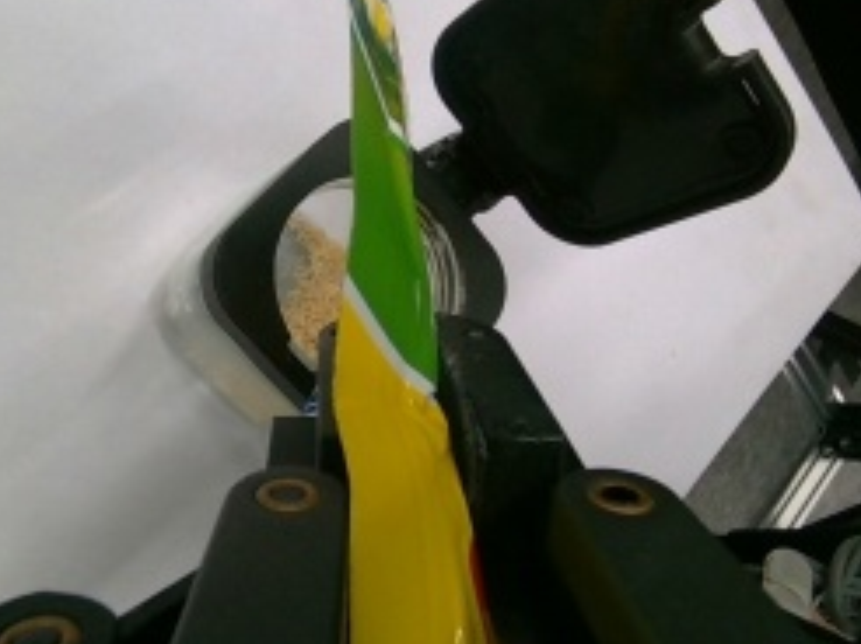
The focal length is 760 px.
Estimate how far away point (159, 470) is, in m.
0.265
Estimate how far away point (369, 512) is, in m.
0.081
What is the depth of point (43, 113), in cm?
25.2
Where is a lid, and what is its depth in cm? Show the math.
Location: (624, 124)
Edges: (465, 133), (717, 49)
Apparent span = √((717 - 465)² + (133 - 49)²) = 266 px
Actual span ≈ 6.7 cm
Depth = focal length × actual span / apparent span = 760 × 6.7 / 266 = 19.1 cm
